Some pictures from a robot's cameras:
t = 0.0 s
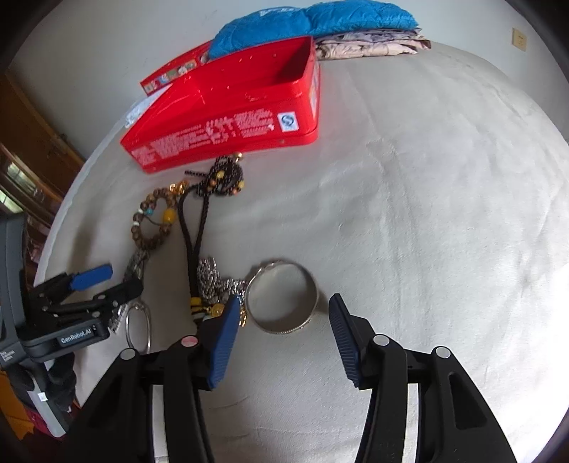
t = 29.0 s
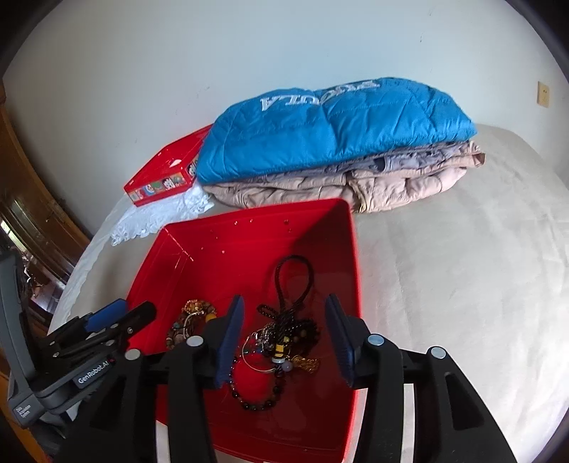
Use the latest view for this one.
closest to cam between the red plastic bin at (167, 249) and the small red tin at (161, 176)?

red plastic bin

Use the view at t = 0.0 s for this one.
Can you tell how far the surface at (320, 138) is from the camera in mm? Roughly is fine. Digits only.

196

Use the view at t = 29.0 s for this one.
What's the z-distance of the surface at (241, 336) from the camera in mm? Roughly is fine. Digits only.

216

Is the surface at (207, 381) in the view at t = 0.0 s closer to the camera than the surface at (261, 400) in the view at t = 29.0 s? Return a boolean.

True

